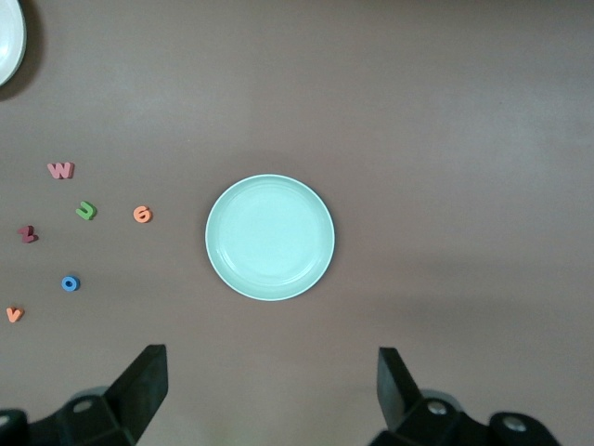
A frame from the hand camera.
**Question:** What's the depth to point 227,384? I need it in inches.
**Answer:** roughly 24.5 inches

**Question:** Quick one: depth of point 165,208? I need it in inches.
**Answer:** roughly 22.6 inches

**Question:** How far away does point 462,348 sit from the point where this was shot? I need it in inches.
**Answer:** roughly 23.9 inches

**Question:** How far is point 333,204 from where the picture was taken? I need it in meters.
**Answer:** roughly 0.570 meters

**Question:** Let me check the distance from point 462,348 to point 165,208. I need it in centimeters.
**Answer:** roughly 54.7 centimeters

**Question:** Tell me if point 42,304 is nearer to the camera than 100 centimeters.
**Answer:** yes

